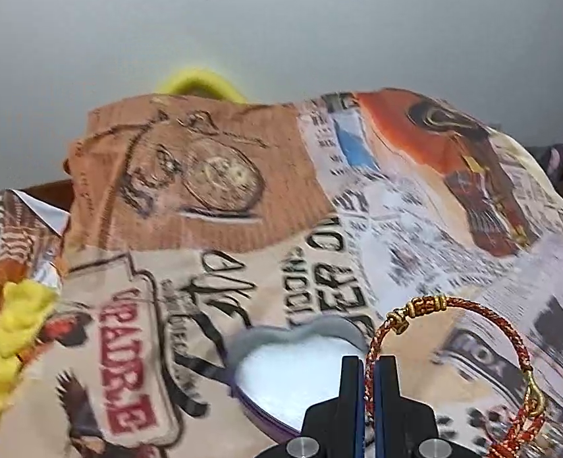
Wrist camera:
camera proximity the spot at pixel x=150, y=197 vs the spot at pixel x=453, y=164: The spot at pixel x=150, y=197
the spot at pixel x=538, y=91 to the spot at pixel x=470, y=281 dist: 164.8cm
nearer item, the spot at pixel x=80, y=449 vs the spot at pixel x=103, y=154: The spot at pixel x=80, y=449
